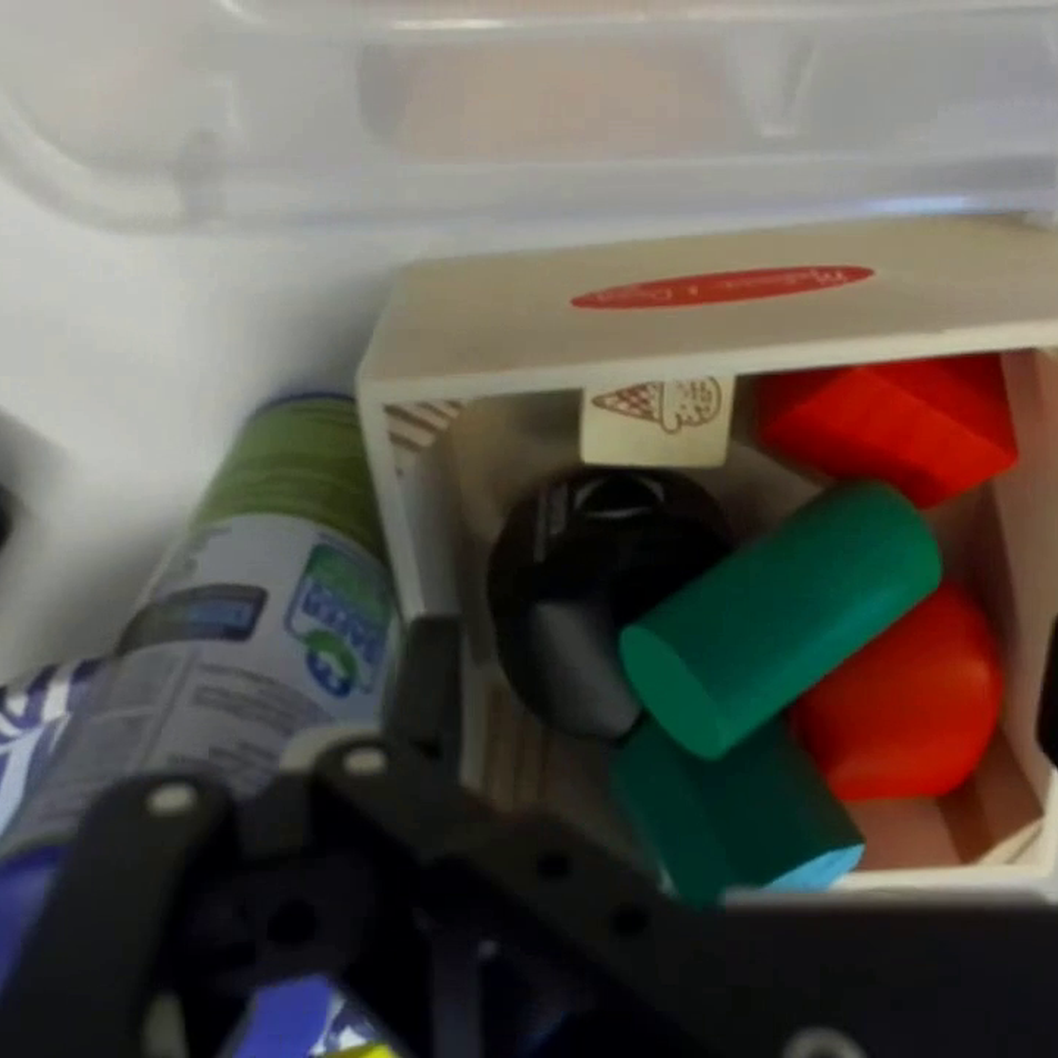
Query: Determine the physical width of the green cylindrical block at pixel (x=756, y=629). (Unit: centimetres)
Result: 2.7 cm
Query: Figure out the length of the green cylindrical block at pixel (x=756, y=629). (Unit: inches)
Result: 2.5 in
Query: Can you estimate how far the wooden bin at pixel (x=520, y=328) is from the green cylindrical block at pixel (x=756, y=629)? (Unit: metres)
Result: 0.068 m
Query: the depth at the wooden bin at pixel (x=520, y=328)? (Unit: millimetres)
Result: 187 mm
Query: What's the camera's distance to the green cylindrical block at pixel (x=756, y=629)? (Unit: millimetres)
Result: 195 mm
